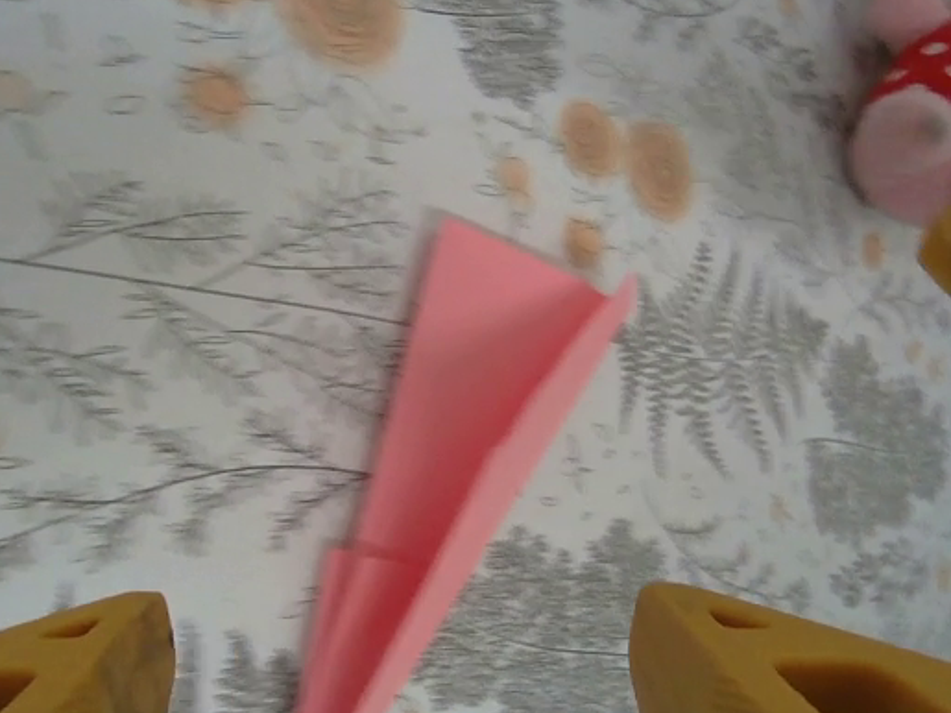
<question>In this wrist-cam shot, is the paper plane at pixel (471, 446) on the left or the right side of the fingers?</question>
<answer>It's right for the paper plane at pixel (471, 446).</answer>
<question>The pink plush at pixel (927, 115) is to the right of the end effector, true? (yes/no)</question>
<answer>Yes.</answer>
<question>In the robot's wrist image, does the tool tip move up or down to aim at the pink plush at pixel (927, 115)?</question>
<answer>Move the hand up.</answer>
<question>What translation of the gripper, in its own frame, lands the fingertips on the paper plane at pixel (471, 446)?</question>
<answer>Move the gripper 0.023 m right, 0.051 m down and 0.122 m forward.</answer>
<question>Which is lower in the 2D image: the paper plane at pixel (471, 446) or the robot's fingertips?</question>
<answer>In the 2D image, the robot's fingertips appear lower than the paper plane at pixel (471, 446).</answer>
